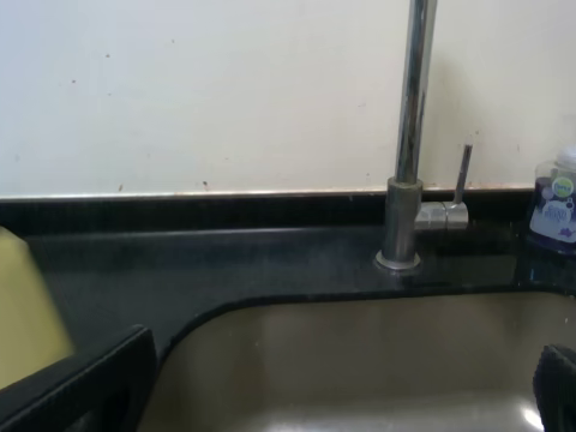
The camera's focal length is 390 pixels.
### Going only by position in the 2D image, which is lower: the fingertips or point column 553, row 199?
The fingertips

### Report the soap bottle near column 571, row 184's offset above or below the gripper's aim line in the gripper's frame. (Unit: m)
Down by 0.10m

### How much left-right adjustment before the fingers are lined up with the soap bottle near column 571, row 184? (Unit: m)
Right by 0.25m

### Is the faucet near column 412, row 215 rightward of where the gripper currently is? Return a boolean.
True

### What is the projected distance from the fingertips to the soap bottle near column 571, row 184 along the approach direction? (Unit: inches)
14in

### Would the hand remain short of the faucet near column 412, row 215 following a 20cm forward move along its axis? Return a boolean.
True

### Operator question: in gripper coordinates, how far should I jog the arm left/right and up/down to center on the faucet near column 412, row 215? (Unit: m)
Right by 0.06m / down by 0.12m

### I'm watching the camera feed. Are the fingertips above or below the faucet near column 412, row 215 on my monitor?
Below

